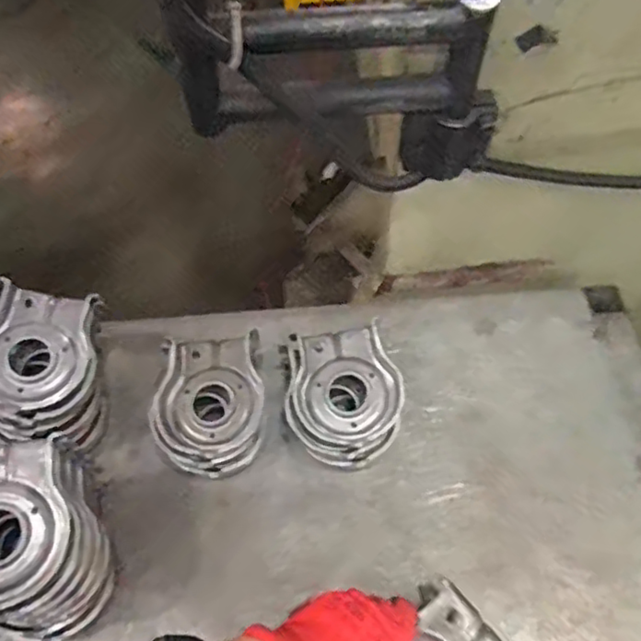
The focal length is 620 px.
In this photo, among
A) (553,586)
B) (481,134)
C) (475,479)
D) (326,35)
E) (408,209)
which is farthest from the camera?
(408,209)

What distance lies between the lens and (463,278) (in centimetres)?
75.5

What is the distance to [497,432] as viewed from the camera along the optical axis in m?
0.628

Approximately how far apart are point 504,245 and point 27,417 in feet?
1.754

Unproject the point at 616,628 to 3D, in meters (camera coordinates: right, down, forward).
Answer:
(0.251, 0.261, 0.524)

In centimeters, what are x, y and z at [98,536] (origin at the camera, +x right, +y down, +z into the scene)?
(-18.2, 17.7, 50.6)

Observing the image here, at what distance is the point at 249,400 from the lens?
23.64 inches

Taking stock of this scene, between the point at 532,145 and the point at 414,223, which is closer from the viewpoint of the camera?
the point at 532,145

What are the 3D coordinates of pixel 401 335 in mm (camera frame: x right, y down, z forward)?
(88, 17, 678)

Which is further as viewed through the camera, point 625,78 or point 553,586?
point 553,586

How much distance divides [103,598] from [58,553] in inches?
4.04

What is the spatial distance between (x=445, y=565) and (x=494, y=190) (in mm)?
386

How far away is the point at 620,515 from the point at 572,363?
0.526 ft

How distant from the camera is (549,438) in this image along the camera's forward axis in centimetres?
62.9

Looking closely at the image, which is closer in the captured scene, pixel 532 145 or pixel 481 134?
pixel 481 134

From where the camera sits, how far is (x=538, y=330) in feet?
2.236

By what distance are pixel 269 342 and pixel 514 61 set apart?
369 millimetres

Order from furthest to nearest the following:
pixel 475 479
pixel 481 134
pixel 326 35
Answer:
pixel 475 479, pixel 481 134, pixel 326 35

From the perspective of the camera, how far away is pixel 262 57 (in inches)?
16.01

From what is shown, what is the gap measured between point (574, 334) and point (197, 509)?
43.7 cm

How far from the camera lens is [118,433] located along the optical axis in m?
0.645

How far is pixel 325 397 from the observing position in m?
0.601

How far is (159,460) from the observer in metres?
0.627
